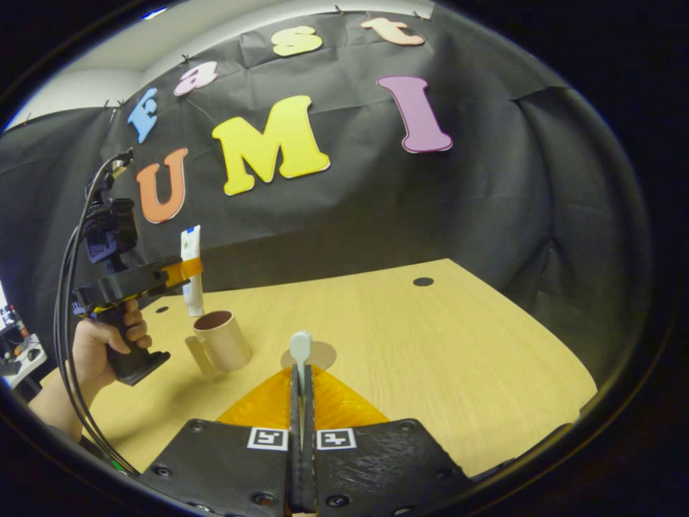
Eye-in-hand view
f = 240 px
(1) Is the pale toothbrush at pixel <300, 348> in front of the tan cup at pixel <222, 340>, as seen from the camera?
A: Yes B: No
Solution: A
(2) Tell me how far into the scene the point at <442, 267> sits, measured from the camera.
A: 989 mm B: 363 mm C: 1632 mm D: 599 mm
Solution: D
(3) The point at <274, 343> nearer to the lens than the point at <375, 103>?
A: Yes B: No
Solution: A
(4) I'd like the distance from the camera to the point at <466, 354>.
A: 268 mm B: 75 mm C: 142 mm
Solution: A
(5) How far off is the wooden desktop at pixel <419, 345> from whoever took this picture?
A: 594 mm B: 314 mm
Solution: B
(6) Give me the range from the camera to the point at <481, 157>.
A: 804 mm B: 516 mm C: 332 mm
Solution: B
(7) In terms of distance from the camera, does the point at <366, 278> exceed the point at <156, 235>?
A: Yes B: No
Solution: B
